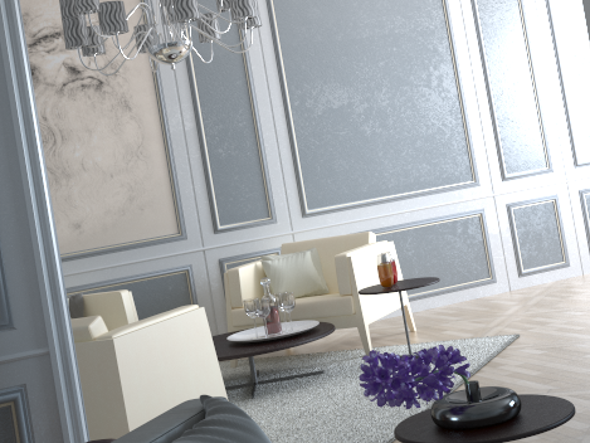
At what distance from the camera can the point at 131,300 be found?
20.1ft

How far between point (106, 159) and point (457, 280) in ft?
8.08

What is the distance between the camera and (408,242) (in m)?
7.36

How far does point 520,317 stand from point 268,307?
1669mm

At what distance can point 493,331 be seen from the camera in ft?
20.0

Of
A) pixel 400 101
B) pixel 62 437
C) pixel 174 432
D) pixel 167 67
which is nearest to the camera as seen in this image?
pixel 174 432

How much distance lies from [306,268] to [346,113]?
1.26m

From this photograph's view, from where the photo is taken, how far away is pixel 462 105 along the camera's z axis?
7503 millimetres

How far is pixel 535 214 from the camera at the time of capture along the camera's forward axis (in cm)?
768

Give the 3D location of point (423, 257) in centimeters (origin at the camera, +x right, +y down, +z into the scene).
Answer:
(85, 23, 739)

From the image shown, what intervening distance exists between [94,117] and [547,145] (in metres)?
3.13

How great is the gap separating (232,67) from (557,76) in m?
2.38

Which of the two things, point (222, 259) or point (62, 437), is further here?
point (222, 259)

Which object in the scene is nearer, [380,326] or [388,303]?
[388,303]

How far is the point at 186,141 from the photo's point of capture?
22.6 ft

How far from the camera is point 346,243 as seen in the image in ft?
21.5

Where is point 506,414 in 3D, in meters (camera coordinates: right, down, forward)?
(0.47, 0.42, 2.49)

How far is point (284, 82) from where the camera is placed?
708 cm

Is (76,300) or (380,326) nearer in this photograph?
(76,300)

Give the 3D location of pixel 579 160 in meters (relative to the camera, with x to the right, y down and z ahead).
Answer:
(2.00, -0.43, 7.81)

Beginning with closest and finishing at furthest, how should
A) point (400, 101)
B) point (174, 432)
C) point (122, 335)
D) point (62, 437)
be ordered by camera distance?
point (174, 432), point (62, 437), point (122, 335), point (400, 101)

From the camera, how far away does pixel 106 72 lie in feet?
22.0

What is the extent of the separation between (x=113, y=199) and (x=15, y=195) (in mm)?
3756
